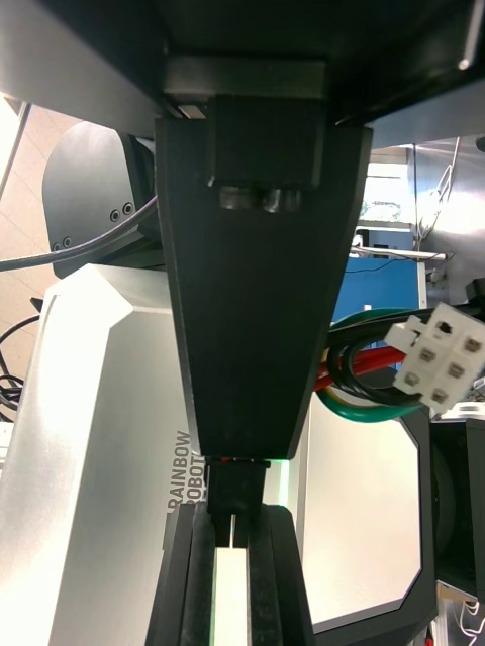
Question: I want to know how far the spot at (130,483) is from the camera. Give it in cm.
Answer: Approximately 19.3 cm.

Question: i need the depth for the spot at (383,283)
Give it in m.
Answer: It's roughly 2.607 m from the lens.

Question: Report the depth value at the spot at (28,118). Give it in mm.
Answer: 2745 mm or so.

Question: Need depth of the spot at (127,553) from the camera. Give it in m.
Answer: Estimated at 0.186 m.

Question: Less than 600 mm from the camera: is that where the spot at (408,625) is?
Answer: Yes

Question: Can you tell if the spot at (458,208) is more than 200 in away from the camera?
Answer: No

